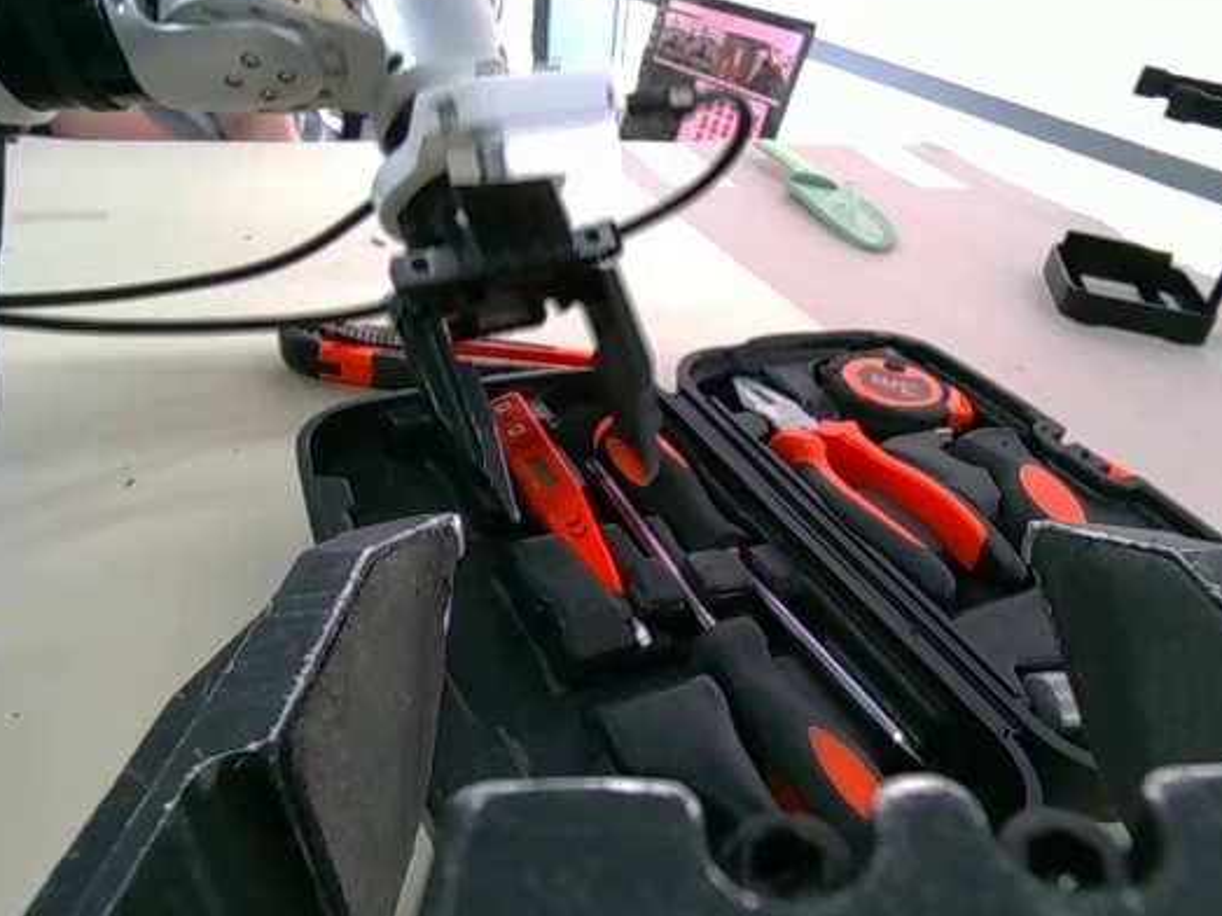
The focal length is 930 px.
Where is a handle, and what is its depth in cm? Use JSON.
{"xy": [807, 751], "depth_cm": 22.9}
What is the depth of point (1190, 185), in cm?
83.8
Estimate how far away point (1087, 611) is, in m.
0.091
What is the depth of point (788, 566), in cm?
29.5
